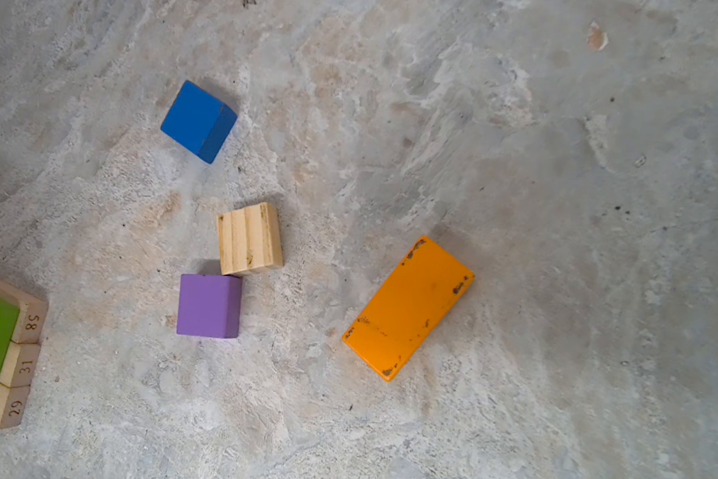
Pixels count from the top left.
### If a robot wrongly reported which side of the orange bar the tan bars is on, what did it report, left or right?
right

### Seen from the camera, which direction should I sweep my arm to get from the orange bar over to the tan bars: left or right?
left

